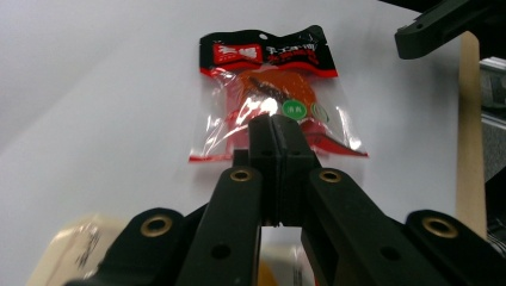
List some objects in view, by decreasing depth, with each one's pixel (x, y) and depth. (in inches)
red snack packet: [255, 73]; 7.9 in
beige plastic package: [76, 252]; 5.3 in
beige plastic package: [288, 265]; 5.3 in

